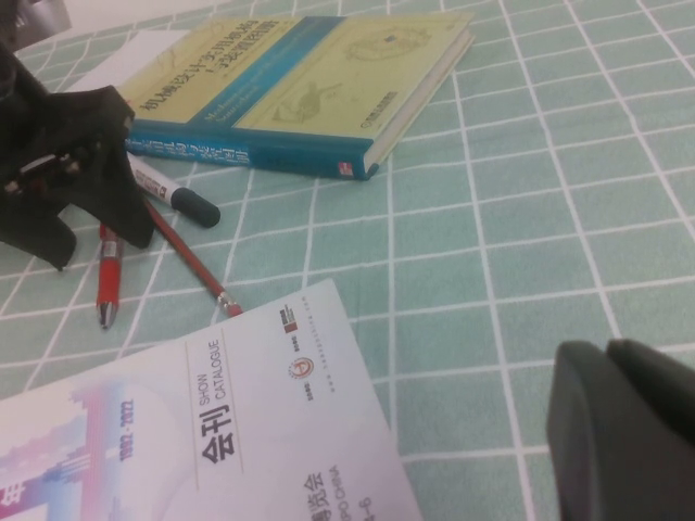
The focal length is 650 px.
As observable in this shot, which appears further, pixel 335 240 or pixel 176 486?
pixel 335 240

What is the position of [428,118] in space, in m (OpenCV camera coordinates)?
(0.059, -0.099, 0.434)

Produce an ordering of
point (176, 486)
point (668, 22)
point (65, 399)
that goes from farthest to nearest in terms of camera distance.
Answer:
point (668, 22)
point (65, 399)
point (176, 486)

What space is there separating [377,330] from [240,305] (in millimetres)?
78

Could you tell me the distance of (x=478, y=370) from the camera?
0.277m

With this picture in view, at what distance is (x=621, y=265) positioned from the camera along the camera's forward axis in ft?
0.986

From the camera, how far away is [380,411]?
0.865 ft

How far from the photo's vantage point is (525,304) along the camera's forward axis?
0.976 feet

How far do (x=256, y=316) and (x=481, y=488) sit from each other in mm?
131

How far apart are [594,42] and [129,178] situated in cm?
32.5

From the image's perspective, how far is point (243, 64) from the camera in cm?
52.0

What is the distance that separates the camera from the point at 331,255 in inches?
14.00

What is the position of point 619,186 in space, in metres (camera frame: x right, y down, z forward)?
(0.145, -0.042, 0.342)

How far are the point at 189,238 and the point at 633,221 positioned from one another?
246 millimetres

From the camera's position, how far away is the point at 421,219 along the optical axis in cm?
36.0

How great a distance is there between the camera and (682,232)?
307 millimetres

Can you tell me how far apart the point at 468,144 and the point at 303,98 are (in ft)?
0.404

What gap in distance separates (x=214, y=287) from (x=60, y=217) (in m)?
0.137

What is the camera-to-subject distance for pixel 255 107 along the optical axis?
0.457 metres

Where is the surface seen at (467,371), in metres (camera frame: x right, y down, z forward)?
(0.054, 0.044, 0.278)

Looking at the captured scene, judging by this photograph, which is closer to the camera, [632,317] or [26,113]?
[632,317]

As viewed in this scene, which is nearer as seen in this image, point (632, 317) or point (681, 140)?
point (632, 317)

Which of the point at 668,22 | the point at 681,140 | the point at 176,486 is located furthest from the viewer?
the point at 668,22
